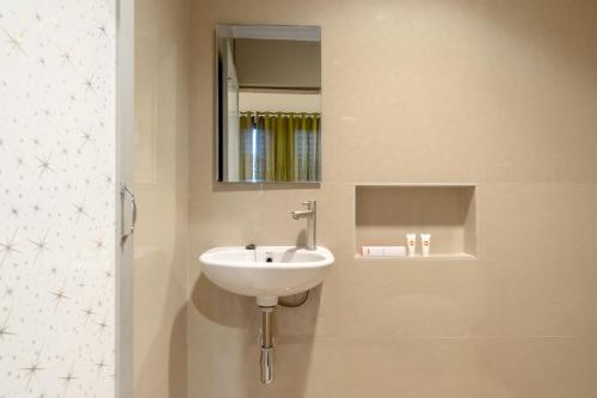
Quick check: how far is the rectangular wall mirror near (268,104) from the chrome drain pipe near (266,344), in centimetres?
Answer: 88.2 centimetres
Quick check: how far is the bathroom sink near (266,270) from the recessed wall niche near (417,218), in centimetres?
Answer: 72.8 centimetres
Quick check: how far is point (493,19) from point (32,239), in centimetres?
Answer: 173.0 centimetres
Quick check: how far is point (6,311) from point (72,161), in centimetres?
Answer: 32.3 centimetres
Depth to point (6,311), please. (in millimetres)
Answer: 865 millimetres
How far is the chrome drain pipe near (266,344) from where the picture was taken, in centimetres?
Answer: 164.6 centimetres
